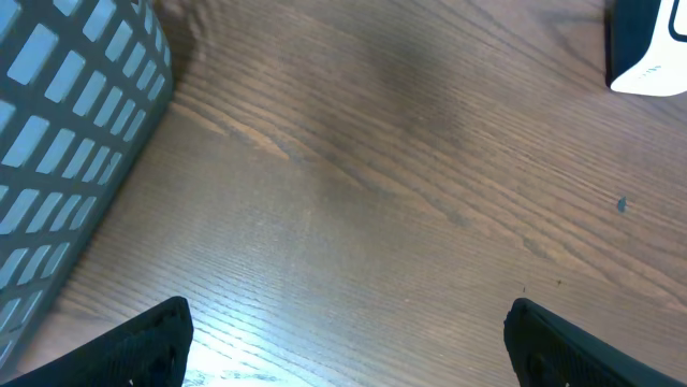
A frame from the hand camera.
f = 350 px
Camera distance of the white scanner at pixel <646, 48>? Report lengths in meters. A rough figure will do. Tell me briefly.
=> It's 0.32 m away.
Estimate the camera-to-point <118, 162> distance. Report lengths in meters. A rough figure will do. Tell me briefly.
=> It's 0.28 m away.
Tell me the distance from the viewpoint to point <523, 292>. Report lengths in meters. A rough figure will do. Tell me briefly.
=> I'd estimate 0.34 m.
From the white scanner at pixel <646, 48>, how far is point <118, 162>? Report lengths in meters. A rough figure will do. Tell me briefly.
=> Approximately 0.48 m.
